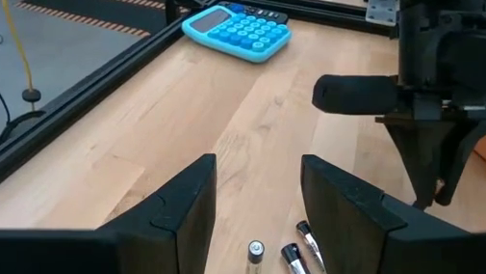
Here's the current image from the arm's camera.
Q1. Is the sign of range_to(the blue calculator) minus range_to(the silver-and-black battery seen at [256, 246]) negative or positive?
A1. positive

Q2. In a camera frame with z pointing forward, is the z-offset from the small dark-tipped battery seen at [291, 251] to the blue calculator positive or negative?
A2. positive

